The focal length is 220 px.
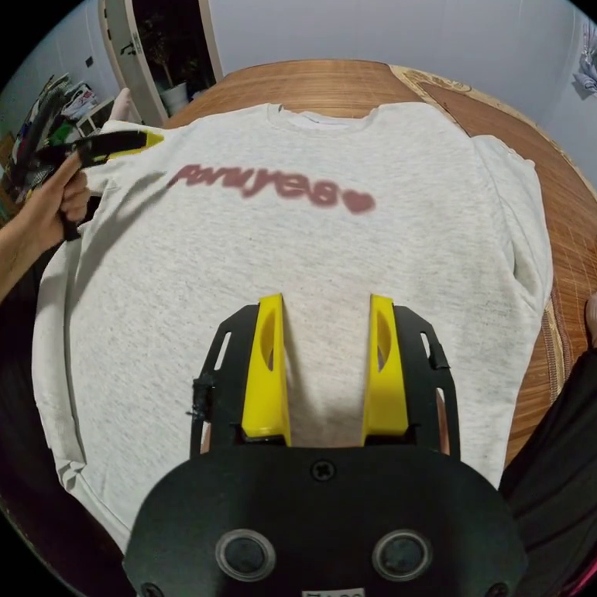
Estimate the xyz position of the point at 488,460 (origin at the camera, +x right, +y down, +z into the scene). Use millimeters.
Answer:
(152, 134, 102)

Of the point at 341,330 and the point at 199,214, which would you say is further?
the point at 199,214

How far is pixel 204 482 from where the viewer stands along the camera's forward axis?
0.137 feet

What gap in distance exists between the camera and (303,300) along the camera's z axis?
17.9 centimetres

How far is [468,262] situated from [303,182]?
0.201 metres

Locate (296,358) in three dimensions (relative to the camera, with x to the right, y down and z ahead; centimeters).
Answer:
(-0.2, 4.6, 16.1)

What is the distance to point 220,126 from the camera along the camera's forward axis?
342 millimetres

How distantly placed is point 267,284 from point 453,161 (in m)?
0.308

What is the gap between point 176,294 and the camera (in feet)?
0.654

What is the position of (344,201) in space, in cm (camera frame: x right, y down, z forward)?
(4.7, -10.4, 21.7)

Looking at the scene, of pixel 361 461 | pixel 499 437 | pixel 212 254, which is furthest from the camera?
pixel 212 254

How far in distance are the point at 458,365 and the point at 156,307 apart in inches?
11.12

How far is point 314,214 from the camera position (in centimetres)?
21.4

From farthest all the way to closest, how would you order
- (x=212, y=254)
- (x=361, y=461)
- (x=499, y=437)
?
(x=212, y=254) > (x=499, y=437) > (x=361, y=461)

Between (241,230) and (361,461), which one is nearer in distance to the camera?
(361,461)

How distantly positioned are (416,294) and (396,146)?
0.780 ft

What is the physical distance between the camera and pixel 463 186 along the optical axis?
204 mm

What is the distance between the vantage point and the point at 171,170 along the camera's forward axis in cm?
29.9

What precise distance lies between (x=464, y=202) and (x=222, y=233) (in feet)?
0.914

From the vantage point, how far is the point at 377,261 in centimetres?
18.4

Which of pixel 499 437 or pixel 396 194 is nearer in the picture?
pixel 499 437

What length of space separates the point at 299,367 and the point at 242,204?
188mm

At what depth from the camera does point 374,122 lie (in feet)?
0.925
